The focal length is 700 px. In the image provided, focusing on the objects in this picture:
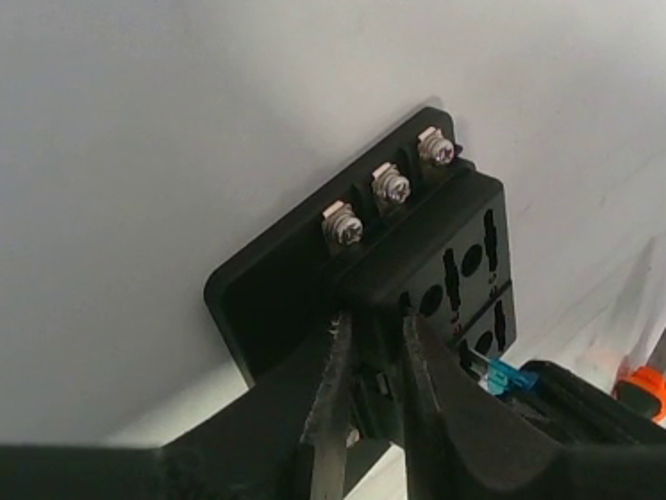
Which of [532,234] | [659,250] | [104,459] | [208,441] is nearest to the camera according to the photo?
[104,459]

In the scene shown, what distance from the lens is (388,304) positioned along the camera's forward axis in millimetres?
139

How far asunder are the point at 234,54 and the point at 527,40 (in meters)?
0.093

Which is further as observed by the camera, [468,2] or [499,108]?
[499,108]

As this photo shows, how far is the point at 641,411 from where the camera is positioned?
334mm

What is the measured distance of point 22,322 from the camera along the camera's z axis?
0.108m

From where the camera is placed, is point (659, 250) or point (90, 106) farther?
point (659, 250)

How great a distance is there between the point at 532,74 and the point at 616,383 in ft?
0.717

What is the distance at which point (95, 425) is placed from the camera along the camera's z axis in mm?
125

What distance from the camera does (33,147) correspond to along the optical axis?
9.9 cm

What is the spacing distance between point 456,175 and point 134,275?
0.078m

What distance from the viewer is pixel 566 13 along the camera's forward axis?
187 mm

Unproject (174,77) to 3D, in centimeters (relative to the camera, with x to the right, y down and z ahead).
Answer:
(-2.5, -2.7, 11.0)

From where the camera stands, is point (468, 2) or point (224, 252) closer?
point (224, 252)

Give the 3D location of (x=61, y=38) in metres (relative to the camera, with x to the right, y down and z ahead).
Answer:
(-0.037, -0.029, 0.096)

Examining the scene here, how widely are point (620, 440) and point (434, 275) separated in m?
0.058

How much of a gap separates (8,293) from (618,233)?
0.236m

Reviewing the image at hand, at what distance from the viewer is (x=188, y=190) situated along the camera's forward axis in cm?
12.0

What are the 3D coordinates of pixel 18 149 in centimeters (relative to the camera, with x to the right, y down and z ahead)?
(-4.3, -1.4, 9.8)

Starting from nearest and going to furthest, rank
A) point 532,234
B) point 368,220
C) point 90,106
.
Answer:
point 90,106
point 368,220
point 532,234

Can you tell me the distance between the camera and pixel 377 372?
0.147 m

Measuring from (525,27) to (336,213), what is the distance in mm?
77

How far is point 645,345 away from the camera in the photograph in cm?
36.2
